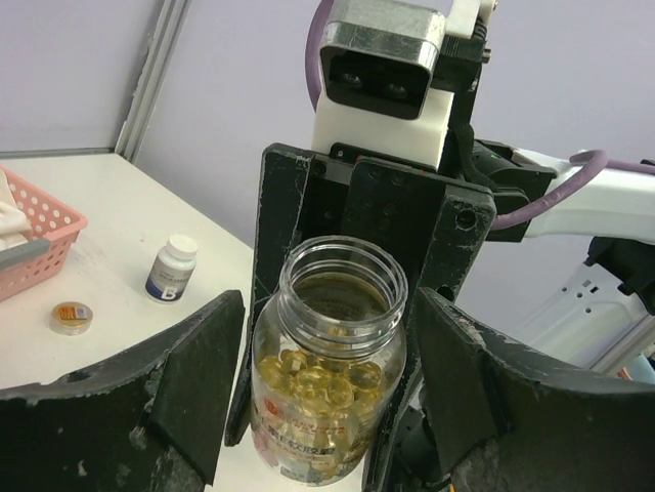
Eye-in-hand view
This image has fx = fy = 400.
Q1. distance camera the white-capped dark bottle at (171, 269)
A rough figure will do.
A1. That's 51 centimeters.

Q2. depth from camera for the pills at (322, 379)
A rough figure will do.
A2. Approximately 11 centimeters.

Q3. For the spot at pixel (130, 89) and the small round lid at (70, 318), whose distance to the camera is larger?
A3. The spot at pixel (130, 89) is the farther one.

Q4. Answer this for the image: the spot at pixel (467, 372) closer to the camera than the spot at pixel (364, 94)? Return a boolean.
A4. True

